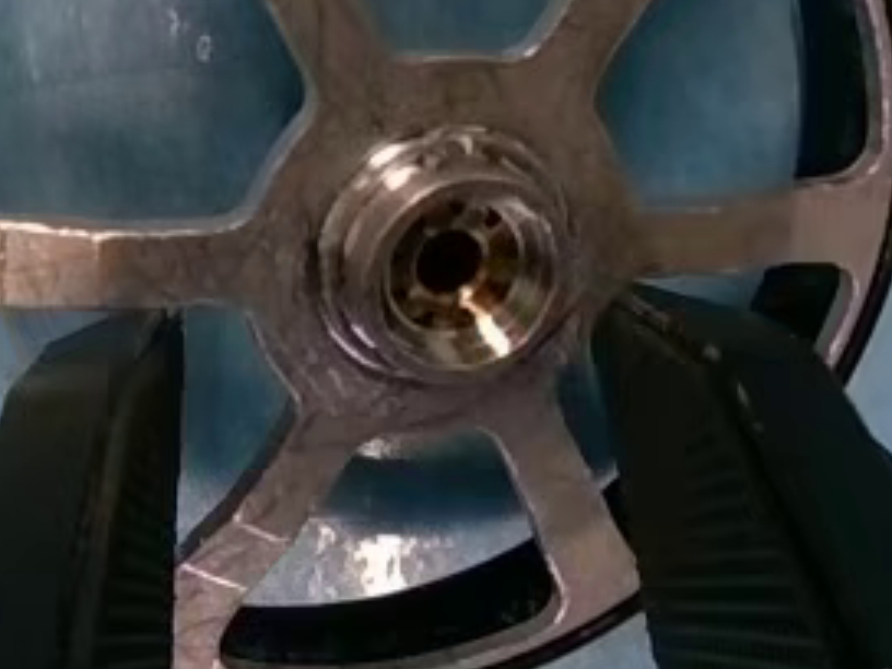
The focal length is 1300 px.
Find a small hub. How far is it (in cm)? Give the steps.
Position in the image: (437, 250)
Endpoints: (441, 132), (441, 375)
Apparent size = 375 - 132 = 243 px
True size ~ 1.9 cm
Depth = focal length * true size / apparent size = 1300 * 1.9 / 243 = 10.2 cm
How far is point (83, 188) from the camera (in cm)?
11.4
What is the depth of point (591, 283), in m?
0.105
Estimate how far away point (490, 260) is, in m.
0.101
